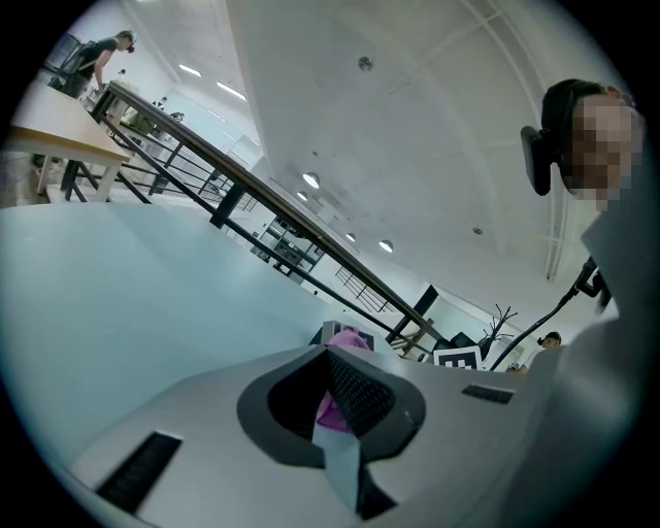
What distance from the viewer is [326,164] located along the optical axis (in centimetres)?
375.5

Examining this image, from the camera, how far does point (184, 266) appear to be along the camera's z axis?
24.6cm

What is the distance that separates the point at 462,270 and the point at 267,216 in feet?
22.498

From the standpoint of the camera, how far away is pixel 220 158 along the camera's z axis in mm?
525

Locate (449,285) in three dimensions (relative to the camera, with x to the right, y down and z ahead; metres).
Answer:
(3.170, 0.555, 3.559)

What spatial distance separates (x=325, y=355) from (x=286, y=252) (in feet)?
22.952

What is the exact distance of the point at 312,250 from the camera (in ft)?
23.851

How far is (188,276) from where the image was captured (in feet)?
0.779

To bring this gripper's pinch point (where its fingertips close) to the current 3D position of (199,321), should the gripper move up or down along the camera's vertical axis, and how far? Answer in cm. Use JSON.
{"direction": "down", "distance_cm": 3.3}

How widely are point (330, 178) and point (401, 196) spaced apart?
2.120 m

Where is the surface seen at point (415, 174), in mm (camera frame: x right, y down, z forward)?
(1683, -1777, 2624)

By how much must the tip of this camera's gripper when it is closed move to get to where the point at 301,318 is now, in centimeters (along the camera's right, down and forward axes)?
(-9.5, 11.2, 35.0)

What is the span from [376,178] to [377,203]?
0.771 m

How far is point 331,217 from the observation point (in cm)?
591.6

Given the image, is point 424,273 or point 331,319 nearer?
point 331,319

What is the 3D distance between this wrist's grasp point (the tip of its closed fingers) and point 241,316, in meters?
0.256

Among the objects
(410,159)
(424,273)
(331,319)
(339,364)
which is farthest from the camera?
(424,273)

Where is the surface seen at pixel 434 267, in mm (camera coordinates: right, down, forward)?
(2926, 92, 3899)

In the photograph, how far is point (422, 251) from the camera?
13.197 ft

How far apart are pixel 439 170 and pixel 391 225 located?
2.140 m

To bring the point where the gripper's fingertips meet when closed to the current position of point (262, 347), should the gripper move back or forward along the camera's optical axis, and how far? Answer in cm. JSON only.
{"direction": "forward", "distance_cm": 14.1}

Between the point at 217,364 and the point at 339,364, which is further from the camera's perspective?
the point at 217,364

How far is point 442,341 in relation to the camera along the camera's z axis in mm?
1139

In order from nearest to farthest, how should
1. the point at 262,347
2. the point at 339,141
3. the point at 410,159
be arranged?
the point at 262,347
the point at 410,159
the point at 339,141

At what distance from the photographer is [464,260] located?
301.7cm

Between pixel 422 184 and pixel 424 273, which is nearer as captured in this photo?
pixel 422 184

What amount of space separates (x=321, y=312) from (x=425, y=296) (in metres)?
4.766
